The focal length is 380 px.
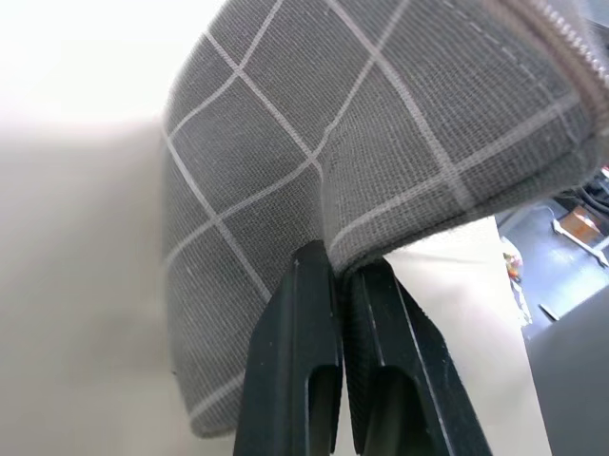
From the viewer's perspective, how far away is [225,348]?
0.301ft

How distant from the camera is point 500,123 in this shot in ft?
0.209

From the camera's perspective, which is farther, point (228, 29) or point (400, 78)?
point (228, 29)

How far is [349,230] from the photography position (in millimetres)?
73

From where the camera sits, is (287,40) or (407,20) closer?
(407,20)

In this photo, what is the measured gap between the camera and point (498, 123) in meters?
0.064

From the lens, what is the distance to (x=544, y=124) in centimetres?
6.0

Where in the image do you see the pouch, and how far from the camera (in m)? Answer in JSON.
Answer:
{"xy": [381, 142], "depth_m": 0.077}

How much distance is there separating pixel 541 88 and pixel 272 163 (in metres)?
0.068

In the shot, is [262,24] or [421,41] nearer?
[421,41]

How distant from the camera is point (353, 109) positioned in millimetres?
89

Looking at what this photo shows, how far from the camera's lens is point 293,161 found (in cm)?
10.6

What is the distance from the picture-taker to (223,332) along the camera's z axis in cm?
9.4

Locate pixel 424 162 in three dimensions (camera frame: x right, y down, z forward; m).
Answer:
(0.023, -0.012, 0.069)

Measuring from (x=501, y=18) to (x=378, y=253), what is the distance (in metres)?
0.047

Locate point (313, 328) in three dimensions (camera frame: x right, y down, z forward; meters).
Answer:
(0.002, 0.016, 0.062)

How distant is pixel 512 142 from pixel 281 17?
0.080m

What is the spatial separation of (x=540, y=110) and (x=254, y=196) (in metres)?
0.072
